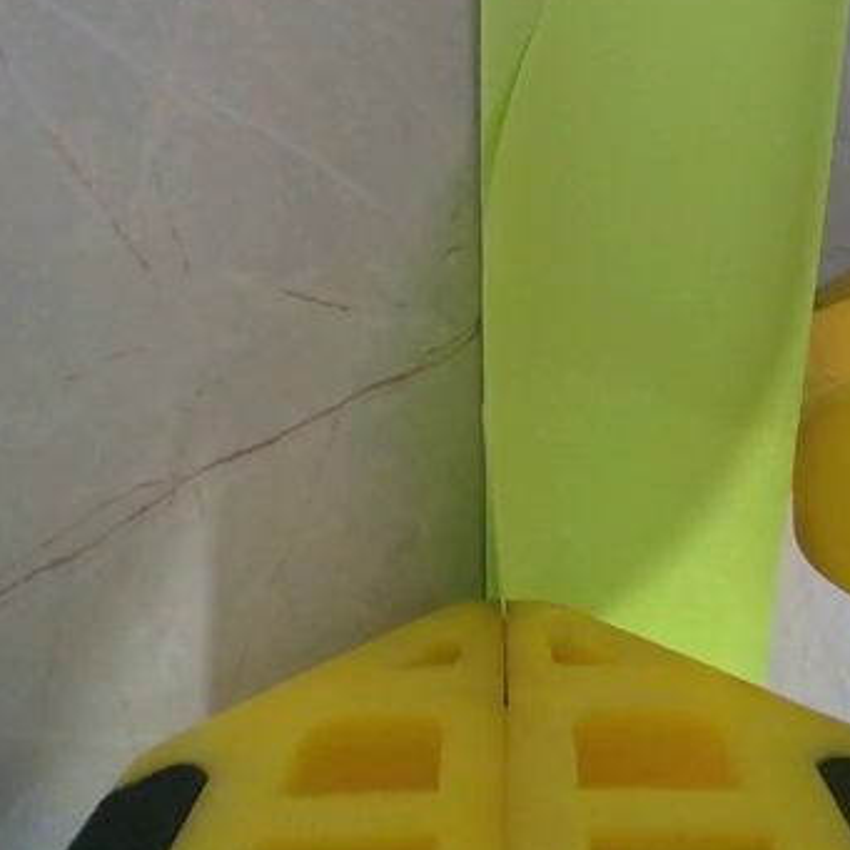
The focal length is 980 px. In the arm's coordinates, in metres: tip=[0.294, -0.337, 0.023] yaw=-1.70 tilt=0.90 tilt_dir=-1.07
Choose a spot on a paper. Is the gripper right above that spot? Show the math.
Paper: at (656, 128)
Where the gripper would land: (466, 645)
Gap right in the picture ≈ 0.024 m
Gap up in the picture ≈ 0.054 m
Picture right, in the arm's axes = (cos(yaw), sin(yaw)) = (cos(-1.70), sin(-1.70)) = (-0.129, -0.992)
Picture up, in the arm's axes = (-sin(yaw), cos(yaw)) = (0.992, -0.129)
Move = gap right × picture right + gap up × picture up = 0.024 × (-0.129, -0.992) + 0.054 × (0.992, -0.129) = (0.050, -0.031) m
Goal = tip + move = (0.294, -0.337) + (0.050, -0.031) = (0.344, -0.368) m
Distance to move = √(0.050² + (-0.031)²) = 0.059 m
Lined up (within 0.02 m)? 0.059 ≥ 0.02, so no
